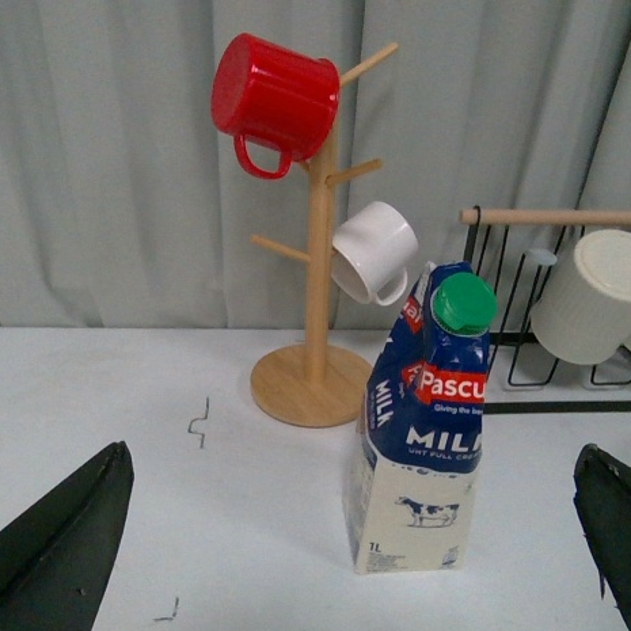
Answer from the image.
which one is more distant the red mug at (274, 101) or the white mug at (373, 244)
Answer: Of the red mug at (274, 101) and the white mug at (373, 244), the more distant from the viewpoint is the white mug.
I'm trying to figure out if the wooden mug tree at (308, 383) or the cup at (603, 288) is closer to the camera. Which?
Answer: Between the cup at (603, 288) and the wooden mug tree at (308, 383), the nearer to the camera turns out to be the cup.
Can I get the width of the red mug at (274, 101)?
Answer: The estimated width of the red mug at (274, 101) is 9 centimetres.
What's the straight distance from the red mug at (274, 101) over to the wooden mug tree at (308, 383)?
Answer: As the crow flies, the red mug at (274, 101) to the wooden mug tree at (308, 383) is 26 centimetres.
